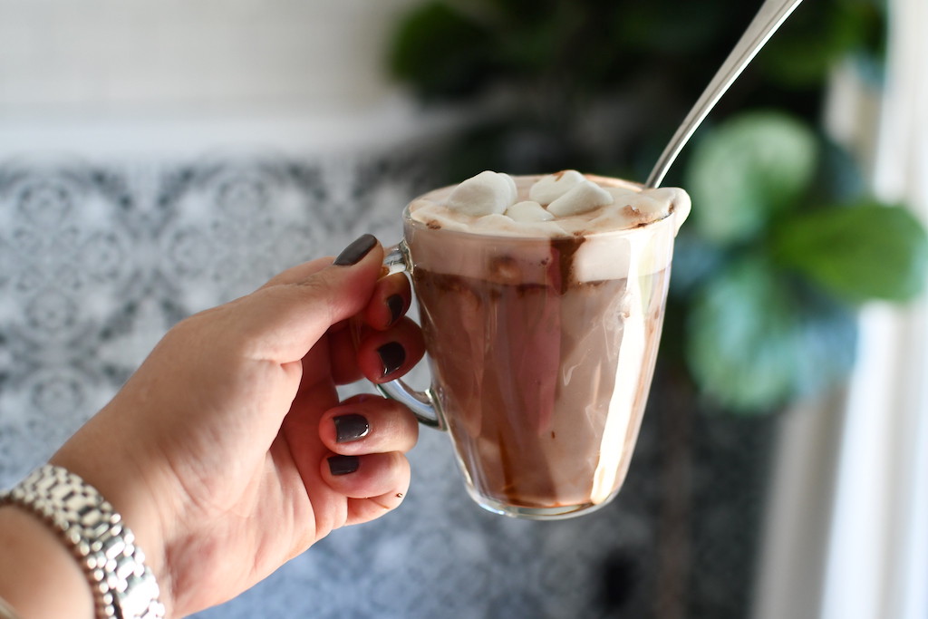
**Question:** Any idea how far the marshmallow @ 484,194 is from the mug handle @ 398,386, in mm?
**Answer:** 78 millimetres

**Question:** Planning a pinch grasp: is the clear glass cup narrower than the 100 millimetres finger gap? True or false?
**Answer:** true

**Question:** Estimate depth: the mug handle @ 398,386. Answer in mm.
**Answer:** 424 millimetres

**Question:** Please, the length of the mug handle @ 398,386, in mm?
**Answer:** 58 millimetres

